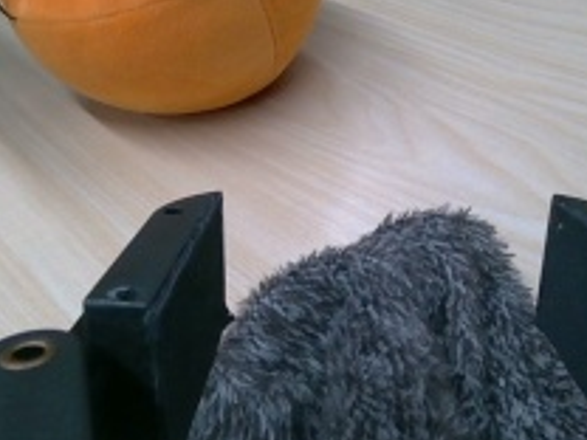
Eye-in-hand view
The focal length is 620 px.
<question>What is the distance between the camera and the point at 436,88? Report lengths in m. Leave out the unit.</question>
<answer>0.258</answer>
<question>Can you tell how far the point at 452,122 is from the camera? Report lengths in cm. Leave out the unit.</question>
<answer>24.1</answer>
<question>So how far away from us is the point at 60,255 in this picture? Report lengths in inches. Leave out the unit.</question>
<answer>9.0</answer>
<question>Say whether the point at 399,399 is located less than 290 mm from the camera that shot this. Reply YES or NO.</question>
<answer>YES</answer>
